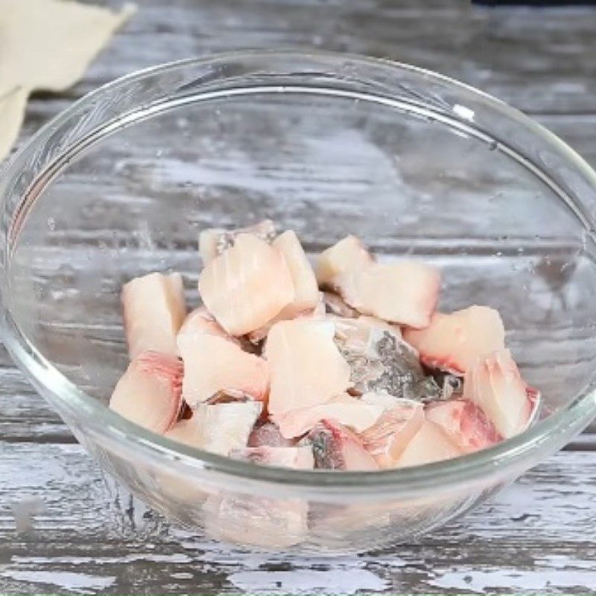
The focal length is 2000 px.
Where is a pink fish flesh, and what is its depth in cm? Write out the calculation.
Location: (153, 313)
Edge pixels: (147, 350), (159, 273)
Apparent span = sqrt((159 - 147)**2 + (350 - 273)**2) = 78 px
True span ~ 2.8 cm
Depth = focal length * true span / apparent span = 2000 * 2.8 / 78 = 71.8 cm
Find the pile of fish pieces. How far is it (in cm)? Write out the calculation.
Location: (316, 357)
Edge pixels: (128, 334), (536, 390)
Apparent span = sqrt((536 - 128)**2 + (390 - 334)**2) = 412 px
True span ~ 14.2 cm
Depth = focal length * true span / apparent span = 2000 * 14.2 / 412 = 68.9 cm
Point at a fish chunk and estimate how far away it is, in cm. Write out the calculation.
Location: (329, 410)
Edge pixels: (276, 422), (383, 409)
Apparent span = sqrt((383 - 276)**2 + (422 - 409)**2) = 108 px
True span ~ 3.6 cm
Depth = focal length * true span / apparent span = 2000 * 3.6 / 108 = 66.7 cm
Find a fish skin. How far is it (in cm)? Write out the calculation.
Location: (382, 360)
Edge pixels: (334, 319), (432, 399)
Apparent span = sqrt((432 - 334)**2 + (399 - 319)**2) = 127 px
True span ~ 4.4 cm
Depth = focal length * true span / apparent span = 2000 * 4.4 / 127 = 69.3 cm
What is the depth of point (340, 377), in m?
0.68
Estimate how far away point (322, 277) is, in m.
0.75
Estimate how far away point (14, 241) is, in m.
0.70
